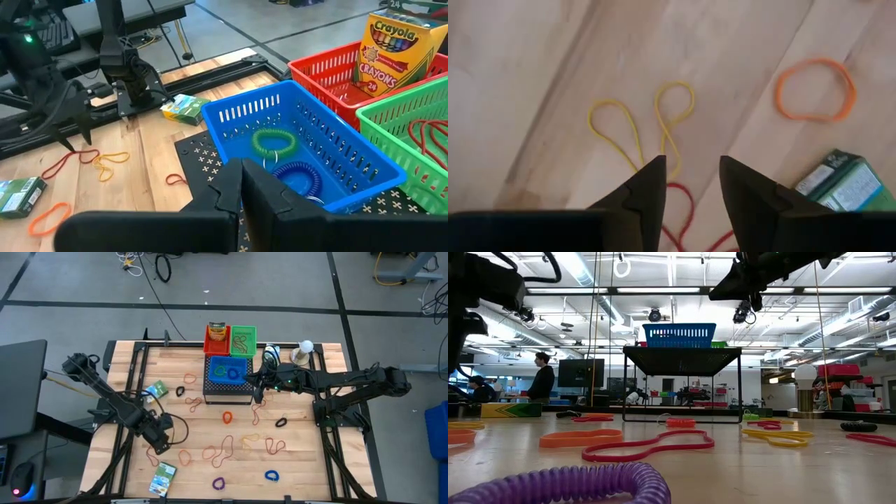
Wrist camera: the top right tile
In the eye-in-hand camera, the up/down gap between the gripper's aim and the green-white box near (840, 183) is 3.9 cm down.
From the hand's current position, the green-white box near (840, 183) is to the right.
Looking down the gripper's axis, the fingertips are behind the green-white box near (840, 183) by 4.4 cm.
